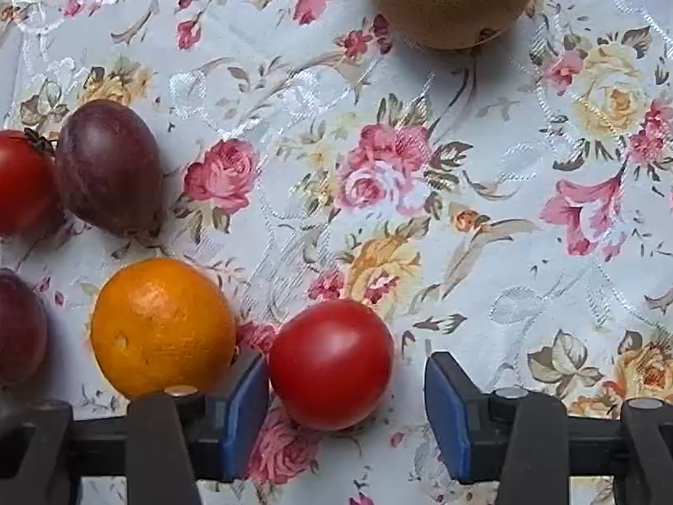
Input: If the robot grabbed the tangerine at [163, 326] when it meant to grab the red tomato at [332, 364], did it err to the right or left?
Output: Left.
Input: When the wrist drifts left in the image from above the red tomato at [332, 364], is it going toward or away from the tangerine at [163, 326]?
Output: Toward.
